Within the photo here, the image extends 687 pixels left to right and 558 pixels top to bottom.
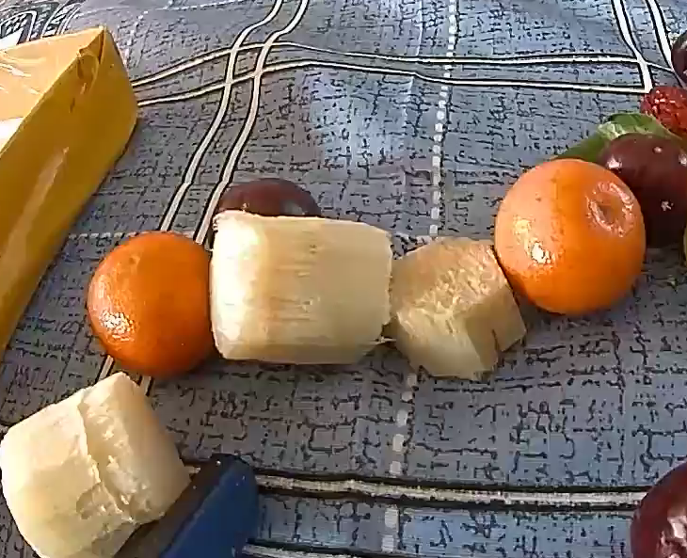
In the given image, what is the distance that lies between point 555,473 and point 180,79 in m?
0.205

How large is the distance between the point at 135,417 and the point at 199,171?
0.105 metres

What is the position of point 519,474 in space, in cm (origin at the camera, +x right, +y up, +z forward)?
(3.4, -3.9, 10.7)

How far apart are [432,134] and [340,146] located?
29 mm

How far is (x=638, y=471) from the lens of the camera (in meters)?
0.100

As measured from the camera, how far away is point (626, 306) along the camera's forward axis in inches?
4.83

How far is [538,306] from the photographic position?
121mm

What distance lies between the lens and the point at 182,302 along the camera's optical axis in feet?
0.418

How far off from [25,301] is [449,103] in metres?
0.153

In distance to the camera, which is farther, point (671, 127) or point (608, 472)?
point (671, 127)

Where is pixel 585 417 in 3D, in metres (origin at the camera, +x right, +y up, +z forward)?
(0.049, -0.029, 0.110)

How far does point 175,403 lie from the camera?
137 mm

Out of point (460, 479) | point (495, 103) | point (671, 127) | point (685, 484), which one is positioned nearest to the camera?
point (685, 484)

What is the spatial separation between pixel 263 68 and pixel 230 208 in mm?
95

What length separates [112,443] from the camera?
0.317ft

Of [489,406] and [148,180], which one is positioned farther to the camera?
[148,180]

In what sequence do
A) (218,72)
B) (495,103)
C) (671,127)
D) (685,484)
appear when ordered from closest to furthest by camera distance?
(685,484)
(671,127)
(495,103)
(218,72)

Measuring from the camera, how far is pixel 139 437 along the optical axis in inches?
3.94

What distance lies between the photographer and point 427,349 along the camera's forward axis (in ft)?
0.394

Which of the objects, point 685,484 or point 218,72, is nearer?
point 685,484

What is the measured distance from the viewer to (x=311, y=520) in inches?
4.38

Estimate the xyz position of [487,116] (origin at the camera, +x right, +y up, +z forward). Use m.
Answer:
(0.044, 0.051, 0.173)

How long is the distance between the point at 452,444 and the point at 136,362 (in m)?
0.074
